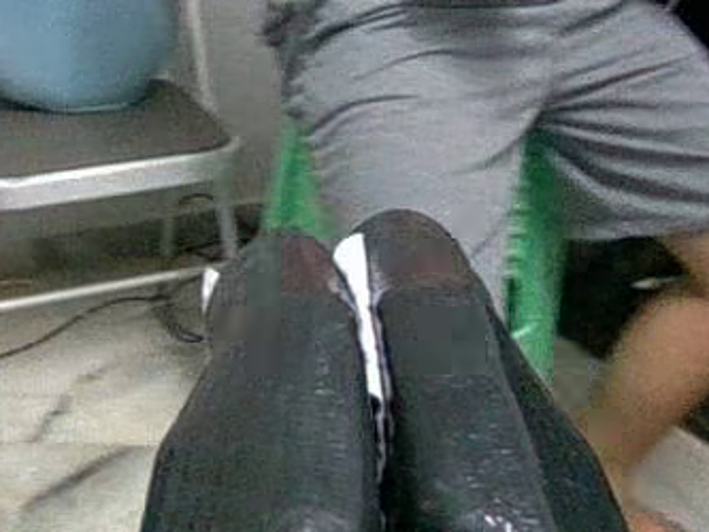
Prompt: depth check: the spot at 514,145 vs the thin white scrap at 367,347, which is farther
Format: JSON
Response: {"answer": "spot at 514,145"}

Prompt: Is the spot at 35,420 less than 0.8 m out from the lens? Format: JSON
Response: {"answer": false}

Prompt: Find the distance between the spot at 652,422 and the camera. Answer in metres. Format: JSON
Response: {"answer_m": 0.952}

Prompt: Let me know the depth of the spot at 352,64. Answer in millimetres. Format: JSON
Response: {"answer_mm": 761}

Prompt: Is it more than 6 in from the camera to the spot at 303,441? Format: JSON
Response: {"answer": false}

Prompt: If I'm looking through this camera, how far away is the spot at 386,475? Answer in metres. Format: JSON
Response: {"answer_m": 0.067}

